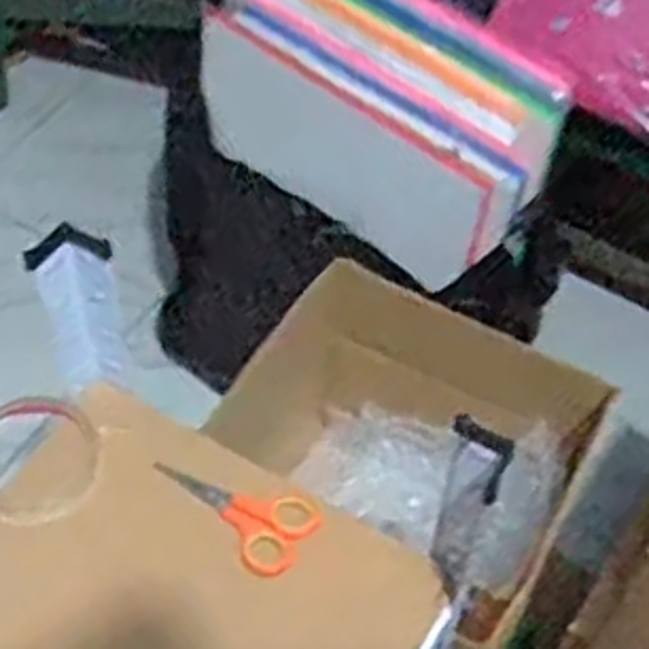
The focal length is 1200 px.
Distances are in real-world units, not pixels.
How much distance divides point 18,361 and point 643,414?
92.0cm

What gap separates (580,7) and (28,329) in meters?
0.948

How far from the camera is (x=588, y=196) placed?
5.216ft

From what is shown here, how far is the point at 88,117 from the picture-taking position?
189.0cm

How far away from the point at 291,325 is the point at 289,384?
0.073 metres

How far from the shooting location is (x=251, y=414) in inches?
44.60

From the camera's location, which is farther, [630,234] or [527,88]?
[630,234]

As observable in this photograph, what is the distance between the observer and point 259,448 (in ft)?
3.786

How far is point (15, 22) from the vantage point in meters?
1.841

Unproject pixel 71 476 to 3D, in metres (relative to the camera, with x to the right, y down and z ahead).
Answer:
(-0.172, 0.103, 0.803)

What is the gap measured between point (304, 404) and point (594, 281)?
0.756 meters

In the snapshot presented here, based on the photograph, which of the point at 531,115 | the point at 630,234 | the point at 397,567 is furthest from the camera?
the point at 630,234

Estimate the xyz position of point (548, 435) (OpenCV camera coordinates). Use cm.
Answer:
(17.7, 8.8, 94.7)

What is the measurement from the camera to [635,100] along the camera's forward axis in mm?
1253

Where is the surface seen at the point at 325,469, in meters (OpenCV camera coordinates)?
(0.001, 0.136, 1.112)

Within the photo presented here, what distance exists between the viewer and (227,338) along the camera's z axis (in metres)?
1.571

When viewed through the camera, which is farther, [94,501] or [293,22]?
[293,22]

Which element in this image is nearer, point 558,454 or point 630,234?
point 558,454

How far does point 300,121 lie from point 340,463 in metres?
0.385

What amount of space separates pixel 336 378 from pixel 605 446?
2.563 feet

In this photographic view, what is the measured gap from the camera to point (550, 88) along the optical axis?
1.225m

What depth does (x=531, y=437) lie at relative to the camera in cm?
95.7

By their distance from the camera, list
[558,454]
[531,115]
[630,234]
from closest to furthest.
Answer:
[558,454] → [531,115] → [630,234]
